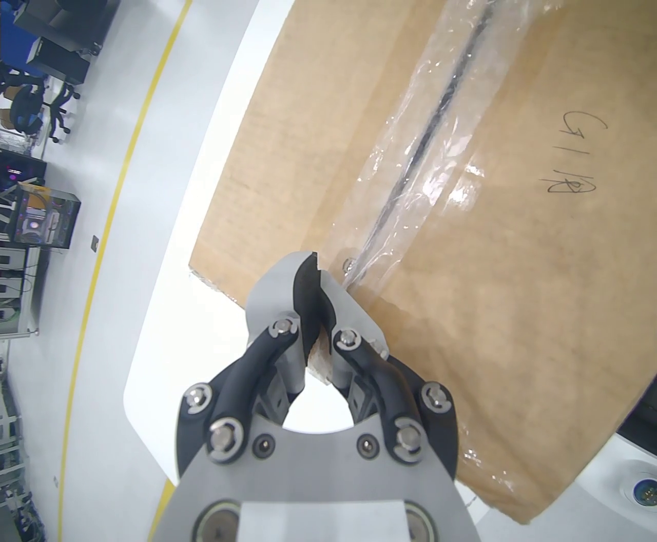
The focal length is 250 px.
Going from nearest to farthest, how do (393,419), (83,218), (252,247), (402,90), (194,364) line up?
(393,419) → (402,90) → (252,247) → (194,364) → (83,218)

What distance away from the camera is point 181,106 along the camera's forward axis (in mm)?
1446

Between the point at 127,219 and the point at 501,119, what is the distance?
82.91 inches

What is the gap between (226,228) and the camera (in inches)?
6.60

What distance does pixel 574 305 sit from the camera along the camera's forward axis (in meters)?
0.09

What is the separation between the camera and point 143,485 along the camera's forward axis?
1450 mm

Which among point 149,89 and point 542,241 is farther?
point 149,89

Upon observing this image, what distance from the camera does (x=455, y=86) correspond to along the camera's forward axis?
10.8 cm

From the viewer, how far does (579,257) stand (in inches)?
3.40

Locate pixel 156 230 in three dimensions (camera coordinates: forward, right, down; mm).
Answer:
(1481, -1005, -264)

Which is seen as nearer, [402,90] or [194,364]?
[402,90]

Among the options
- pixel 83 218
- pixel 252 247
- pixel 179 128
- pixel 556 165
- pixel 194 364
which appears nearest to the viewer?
pixel 556 165

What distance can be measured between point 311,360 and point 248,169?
0.414 ft

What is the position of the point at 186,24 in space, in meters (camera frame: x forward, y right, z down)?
(1.504, -0.901, -1.672)

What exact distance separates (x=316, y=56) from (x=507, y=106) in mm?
110

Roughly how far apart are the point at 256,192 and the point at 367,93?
0.09 meters

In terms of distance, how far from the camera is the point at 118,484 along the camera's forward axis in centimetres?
159.2

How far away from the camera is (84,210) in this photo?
1.96m

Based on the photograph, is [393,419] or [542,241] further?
[542,241]

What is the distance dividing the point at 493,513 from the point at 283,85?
41.9 centimetres

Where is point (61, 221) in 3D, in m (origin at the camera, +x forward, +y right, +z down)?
(1.945, -2.203, -0.439)

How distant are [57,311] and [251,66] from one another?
9.845 ft

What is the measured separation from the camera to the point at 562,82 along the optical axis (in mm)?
89
